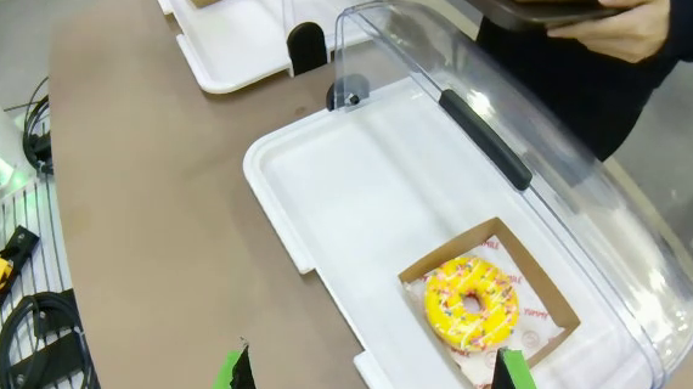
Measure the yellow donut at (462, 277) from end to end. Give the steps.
True size ≈ 9.0 cm
Edges: (450, 260), (490, 345)
Size in the image = √((490 - 450)² + (345 - 260)²) = 94 px
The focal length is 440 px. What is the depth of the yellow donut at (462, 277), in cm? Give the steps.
Depth = focal length · true size / size in the image = 440 · 9.0 / 94 = 42.1 cm
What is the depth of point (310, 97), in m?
0.572
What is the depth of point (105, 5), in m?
0.720
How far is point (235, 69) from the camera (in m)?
0.592
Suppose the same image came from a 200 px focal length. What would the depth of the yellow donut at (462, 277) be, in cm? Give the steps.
Depth = focal length · true size / size in the image = 200 · 9.0 / 94 = 19.1 cm
